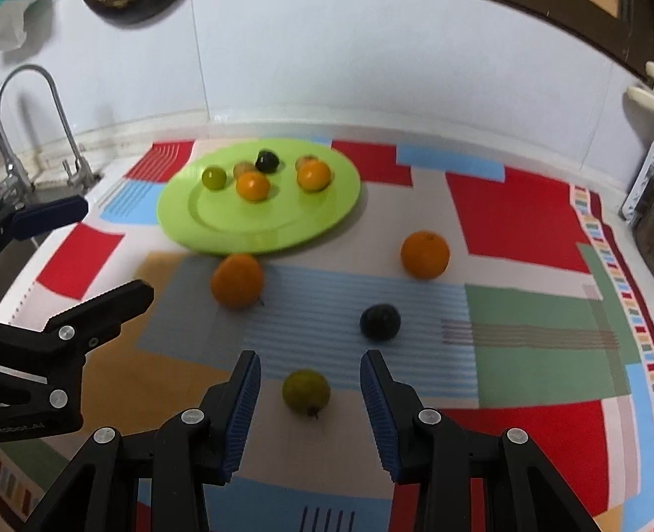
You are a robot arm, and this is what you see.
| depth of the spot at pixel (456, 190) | 34.4 centimetres |
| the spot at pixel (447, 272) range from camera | 25.5 centimetres |
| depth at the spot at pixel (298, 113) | 38.5 centimetres |
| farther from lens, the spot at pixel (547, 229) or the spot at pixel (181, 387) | The spot at pixel (547, 229) |
